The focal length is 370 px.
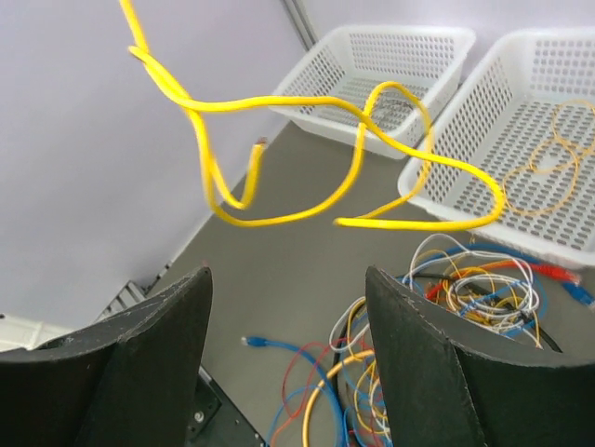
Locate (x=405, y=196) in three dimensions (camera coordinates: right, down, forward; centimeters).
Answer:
(14.6, -4.0, 49.1)

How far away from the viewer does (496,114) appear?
59.0 centimetres

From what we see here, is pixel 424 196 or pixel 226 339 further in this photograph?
pixel 226 339

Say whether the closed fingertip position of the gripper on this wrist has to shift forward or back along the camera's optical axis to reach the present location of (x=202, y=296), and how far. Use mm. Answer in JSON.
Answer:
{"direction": "back", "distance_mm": 19}

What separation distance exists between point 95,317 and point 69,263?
15.0 cm

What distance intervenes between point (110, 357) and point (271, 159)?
0.790 meters

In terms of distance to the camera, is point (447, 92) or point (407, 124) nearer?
point (407, 124)

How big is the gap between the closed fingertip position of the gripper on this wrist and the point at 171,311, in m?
0.059

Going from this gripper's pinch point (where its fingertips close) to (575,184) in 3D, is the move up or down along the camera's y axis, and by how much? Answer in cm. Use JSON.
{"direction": "up", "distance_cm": 7.7}

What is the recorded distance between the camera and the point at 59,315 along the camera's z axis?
0.748m

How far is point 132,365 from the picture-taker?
0.075 m

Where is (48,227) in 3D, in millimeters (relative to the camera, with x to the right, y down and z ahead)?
(-467, 2, 678)

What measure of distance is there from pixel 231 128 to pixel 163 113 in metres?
0.171

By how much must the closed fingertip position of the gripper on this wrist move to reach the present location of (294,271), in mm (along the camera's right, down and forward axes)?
(-2, 58, 490)

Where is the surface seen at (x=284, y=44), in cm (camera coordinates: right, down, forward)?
(-3.0, -44.3, 88.2)

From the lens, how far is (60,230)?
2.271ft

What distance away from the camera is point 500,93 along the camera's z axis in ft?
1.919

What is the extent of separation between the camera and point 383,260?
1.875ft

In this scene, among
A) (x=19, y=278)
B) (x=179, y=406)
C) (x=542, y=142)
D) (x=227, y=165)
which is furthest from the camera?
(x=227, y=165)

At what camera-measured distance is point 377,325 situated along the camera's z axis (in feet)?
0.414

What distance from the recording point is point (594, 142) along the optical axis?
514 millimetres

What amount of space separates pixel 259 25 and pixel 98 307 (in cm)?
72.7

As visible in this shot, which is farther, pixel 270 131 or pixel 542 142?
pixel 270 131

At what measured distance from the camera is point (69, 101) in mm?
629

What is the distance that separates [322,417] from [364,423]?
61mm

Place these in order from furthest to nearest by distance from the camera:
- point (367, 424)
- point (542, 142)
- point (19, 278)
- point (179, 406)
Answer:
point (19, 278) > point (542, 142) > point (367, 424) > point (179, 406)

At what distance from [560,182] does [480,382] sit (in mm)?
567
